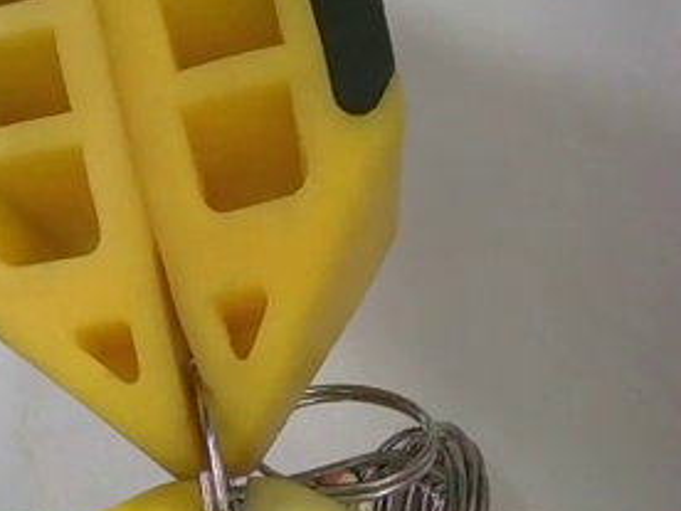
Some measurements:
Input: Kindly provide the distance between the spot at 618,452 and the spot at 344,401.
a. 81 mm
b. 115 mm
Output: a
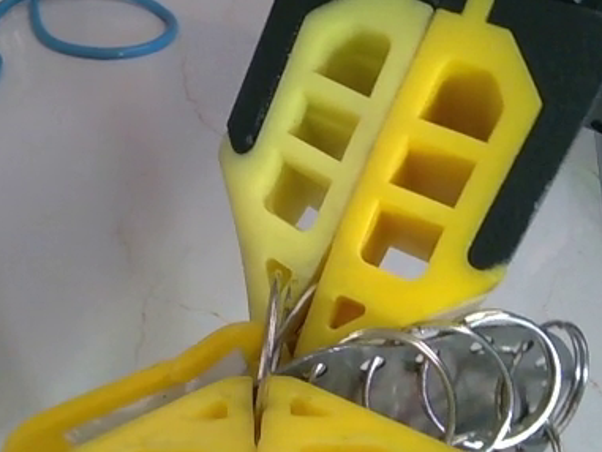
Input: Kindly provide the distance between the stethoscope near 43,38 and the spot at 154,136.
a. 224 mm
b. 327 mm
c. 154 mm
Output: c
